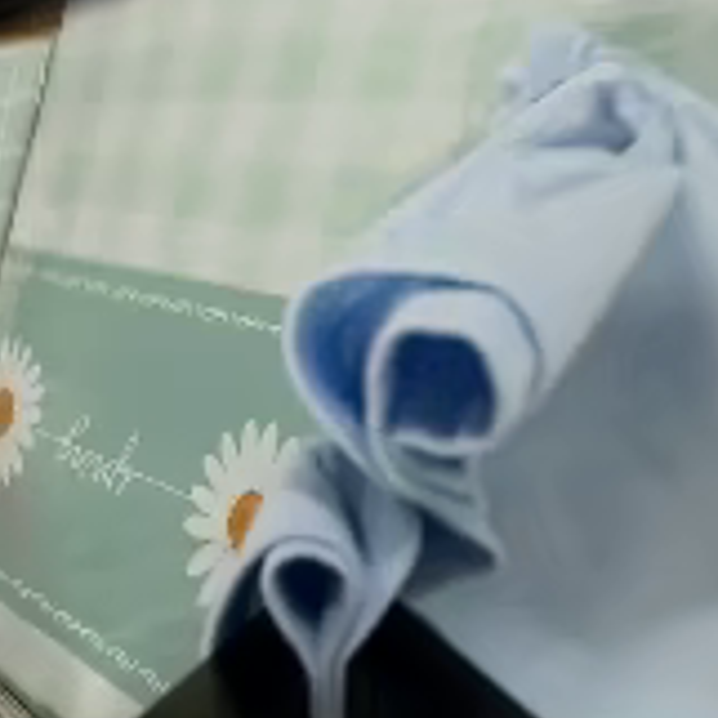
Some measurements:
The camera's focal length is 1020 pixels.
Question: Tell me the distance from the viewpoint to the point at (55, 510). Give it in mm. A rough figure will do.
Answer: 735mm or so.

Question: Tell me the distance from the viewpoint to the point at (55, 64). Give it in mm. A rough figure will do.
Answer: 858mm or so.

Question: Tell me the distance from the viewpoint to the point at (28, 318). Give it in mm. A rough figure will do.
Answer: 814mm or so.

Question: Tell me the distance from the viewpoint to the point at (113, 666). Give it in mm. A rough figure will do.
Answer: 659mm or so.

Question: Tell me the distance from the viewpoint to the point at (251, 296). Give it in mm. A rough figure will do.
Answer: 625mm or so.

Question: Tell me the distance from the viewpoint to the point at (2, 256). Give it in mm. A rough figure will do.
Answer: 869mm or so.

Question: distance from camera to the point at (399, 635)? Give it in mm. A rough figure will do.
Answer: Its depth is about 163mm.

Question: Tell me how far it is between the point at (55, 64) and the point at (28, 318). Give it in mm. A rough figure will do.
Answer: It's about 218mm.

